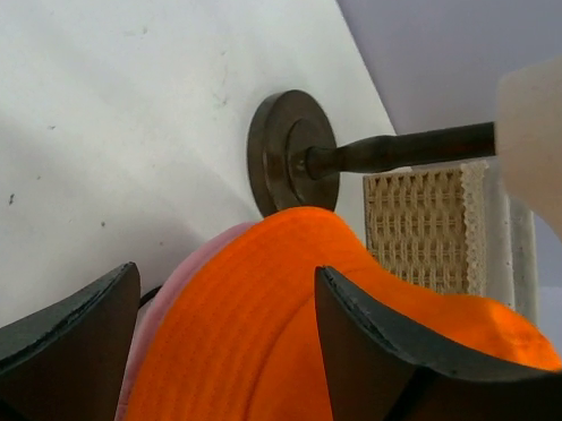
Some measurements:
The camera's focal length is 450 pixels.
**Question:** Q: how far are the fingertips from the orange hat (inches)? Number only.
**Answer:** 2.8

